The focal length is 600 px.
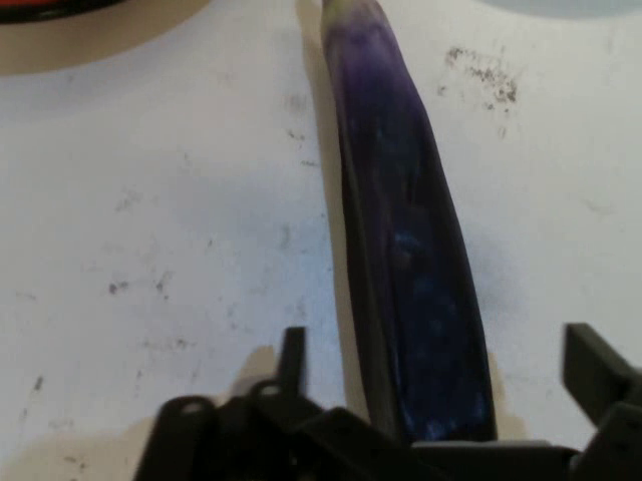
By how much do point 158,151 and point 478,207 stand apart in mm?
127

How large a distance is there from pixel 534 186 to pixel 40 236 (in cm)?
19.0

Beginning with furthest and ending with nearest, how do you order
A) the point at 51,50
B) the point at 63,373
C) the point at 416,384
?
the point at 51,50 → the point at 63,373 → the point at 416,384

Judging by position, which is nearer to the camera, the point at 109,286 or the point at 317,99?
the point at 109,286

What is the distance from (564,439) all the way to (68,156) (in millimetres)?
212

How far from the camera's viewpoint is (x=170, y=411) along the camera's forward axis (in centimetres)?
12.2

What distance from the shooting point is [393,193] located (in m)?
0.19

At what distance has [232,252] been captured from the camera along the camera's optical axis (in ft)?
0.74

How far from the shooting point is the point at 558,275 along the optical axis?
0.24m

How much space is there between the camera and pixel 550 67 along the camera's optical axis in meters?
0.26

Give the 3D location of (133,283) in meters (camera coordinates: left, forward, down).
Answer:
(0.068, 0.220, 0.016)

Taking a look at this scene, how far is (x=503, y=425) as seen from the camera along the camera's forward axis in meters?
0.23

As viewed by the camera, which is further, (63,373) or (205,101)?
(205,101)

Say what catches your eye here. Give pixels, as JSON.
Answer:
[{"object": "eggplant", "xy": [412, 280]}]

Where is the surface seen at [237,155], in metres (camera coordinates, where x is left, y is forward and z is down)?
(0.033, 0.235, -0.033)

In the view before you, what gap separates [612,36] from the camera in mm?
268

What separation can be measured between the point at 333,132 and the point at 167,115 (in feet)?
0.21

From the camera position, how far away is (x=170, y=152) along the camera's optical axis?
0.763 ft
